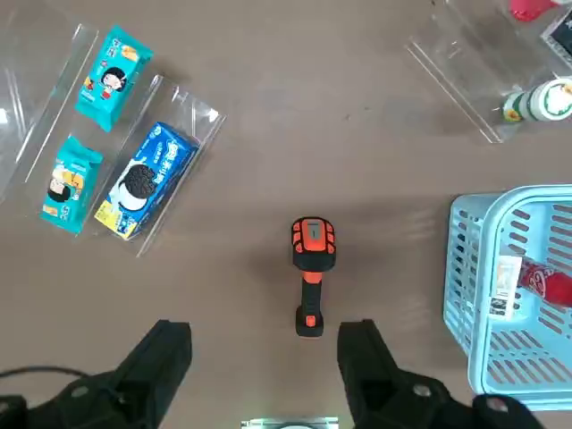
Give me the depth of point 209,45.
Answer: 55.1 cm
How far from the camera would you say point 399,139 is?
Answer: 58.4 cm
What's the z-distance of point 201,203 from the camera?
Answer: 60.4 cm
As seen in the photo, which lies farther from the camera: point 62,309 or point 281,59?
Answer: Point 62,309
